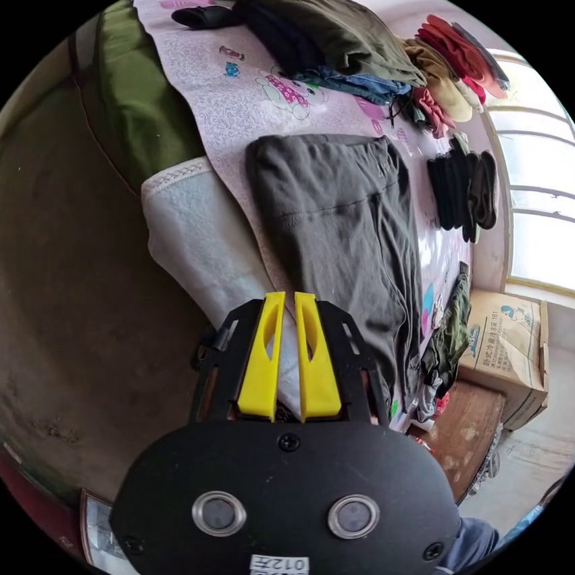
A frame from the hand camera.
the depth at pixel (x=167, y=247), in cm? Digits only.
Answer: 18.7
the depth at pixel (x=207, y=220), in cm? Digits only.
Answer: 18.9
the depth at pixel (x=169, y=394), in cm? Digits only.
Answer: 93.0
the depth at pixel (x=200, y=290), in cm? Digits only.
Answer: 20.6
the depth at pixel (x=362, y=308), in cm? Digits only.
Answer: 33.6
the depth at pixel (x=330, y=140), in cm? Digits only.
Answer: 25.5
